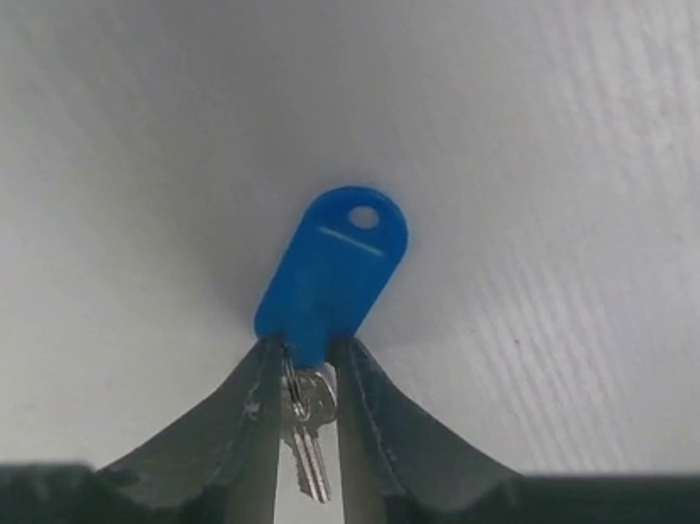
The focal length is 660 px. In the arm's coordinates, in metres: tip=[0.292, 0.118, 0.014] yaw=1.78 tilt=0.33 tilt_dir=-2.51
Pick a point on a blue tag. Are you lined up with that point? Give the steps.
Blue tag: at (347, 247)
Going straight down, the gripper lands at: (307, 346)
Error right in the picture ~ 0.009 m
Error up in the picture ~ 0.027 m
Picture right, in the arm's axes = (cos(yaw), sin(yaw)) = (cos(1.78), sin(1.78)) = (-0.208, 0.978)
Picture up, in the arm's axes = (-sin(yaw), cos(yaw)) = (-0.978, -0.208)
Move = error right * picture right + error up * picture up = 0.009 * (-0.208, 0.978) + 0.027 * (-0.978, -0.208) = (-0.028, 0.003) m
Target = tip + move = (0.292, 0.118) + (-0.028, 0.003) = (0.264, 0.121) m
Length of the move = sqrt((-0.028)**2 + 0.003**2) = 0.028 m
Lined up (within 0.02 m)? 0.028 >= 0.02, so no
